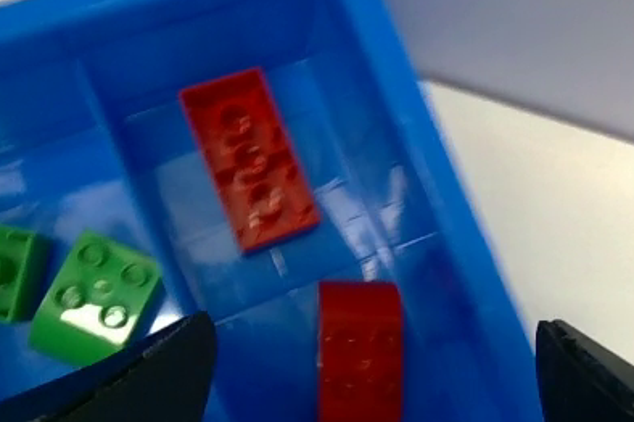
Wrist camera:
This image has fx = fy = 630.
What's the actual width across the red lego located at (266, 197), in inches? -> 1.2 in
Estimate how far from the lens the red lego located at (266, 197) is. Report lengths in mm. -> 236 mm
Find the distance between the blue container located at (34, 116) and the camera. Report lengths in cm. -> 21.6 cm
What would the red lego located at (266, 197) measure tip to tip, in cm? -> 6.4 cm
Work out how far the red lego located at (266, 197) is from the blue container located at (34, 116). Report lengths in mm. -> 83 mm
